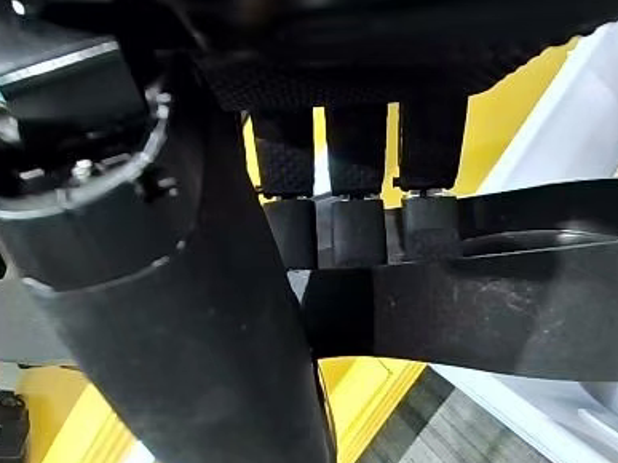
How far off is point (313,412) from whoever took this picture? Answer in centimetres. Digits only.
7.9
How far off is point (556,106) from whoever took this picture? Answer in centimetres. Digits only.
40.5
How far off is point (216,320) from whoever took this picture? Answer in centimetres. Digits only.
6.0
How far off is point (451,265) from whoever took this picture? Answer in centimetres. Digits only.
8.8
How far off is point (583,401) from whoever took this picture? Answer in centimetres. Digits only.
50.8
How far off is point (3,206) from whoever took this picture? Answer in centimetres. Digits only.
5.0
